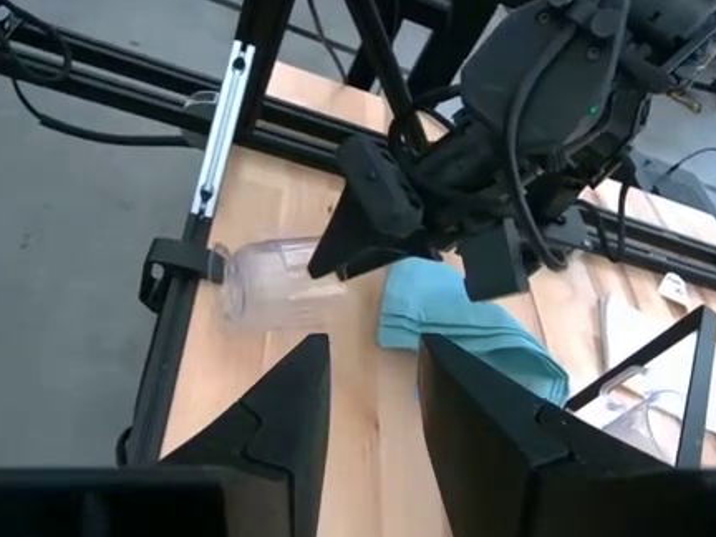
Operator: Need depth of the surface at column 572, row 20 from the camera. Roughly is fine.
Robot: It's about 25 cm away.
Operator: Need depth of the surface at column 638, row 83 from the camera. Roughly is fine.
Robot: It's about 29 cm away.
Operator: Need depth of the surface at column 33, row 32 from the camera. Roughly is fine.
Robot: It's about 49 cm away.
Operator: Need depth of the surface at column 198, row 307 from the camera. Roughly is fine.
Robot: It's about 41 cm away.
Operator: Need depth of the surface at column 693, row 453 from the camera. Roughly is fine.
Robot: It's about 25 cm away.
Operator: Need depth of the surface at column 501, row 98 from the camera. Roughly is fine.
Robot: It's about 27 cm away.
